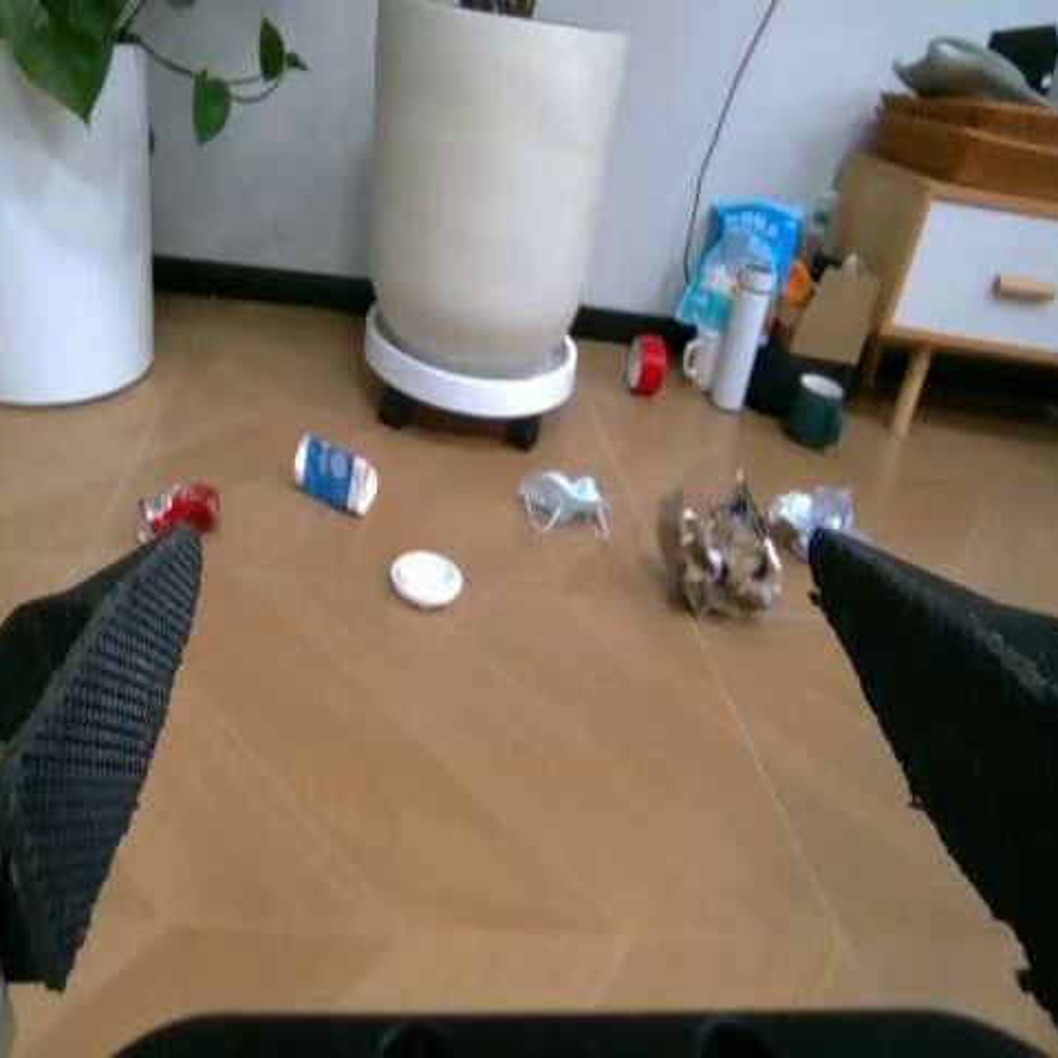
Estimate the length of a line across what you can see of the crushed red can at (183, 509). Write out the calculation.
Real size ≈ 10.4 cm
Edges: (140, 516), (219, 504)
Size in pixels = √((219 − 140)² + (516 − 504)²) = 80 px
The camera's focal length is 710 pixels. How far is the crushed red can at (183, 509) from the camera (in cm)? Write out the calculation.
Distance = focal length × real size ÷ size in pixels = 710 × 10.4 ÷ 80 = 92.3 cm
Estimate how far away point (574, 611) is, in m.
0.970
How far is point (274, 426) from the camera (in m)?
1.236
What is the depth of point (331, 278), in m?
1.650
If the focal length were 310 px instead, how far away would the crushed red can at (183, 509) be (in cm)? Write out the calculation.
Distance = focal length × real size ÷ size in pixels = 310 × 10.4 ÷ 80 = 40.3 cm
